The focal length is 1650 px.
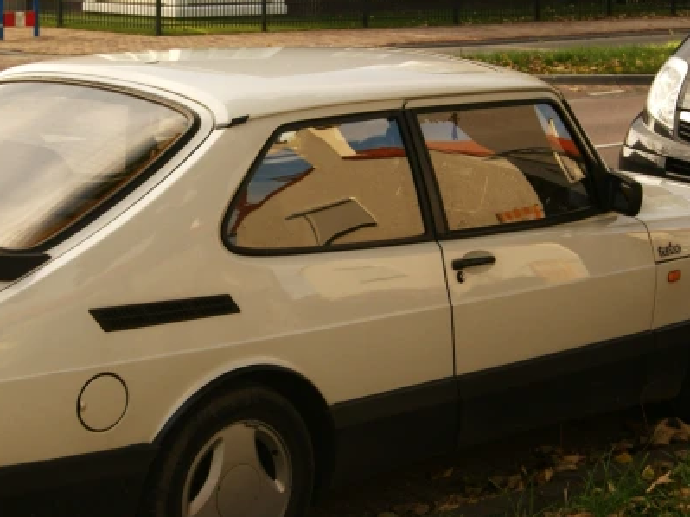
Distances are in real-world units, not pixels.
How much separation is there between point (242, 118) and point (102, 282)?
75cm

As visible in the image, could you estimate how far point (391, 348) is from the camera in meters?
5.14

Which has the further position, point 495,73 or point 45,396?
point 495,73

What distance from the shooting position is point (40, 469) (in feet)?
14.1

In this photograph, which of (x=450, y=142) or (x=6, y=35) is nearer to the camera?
(x=450, y=142)

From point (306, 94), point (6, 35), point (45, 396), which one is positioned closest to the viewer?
point (45, 396)

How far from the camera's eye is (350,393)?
505cm

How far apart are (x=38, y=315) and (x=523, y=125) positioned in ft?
7.17

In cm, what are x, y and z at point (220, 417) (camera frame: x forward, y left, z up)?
(467, 35, -45)

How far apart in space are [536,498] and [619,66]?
18054 millimetres

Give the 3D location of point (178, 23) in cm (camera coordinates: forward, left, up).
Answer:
(2932, 295, 419)

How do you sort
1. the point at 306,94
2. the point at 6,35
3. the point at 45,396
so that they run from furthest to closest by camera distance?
1. the point at 6,35
2. the point at 306,94
3. the point at 45,396

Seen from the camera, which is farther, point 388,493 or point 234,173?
point 388,493

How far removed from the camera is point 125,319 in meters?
4.44

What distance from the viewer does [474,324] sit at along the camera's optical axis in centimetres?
540

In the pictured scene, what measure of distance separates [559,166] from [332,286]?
1279 millimetres

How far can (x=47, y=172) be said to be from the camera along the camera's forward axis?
4799mm

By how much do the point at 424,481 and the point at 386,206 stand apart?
51.4 inches

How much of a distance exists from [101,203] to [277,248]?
0.56 metres

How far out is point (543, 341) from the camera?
566cm

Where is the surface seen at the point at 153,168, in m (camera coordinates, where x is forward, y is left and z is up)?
(4.71, 0.55, 0.26)

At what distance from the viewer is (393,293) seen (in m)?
5.14

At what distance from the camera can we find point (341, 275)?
4995 millimetres
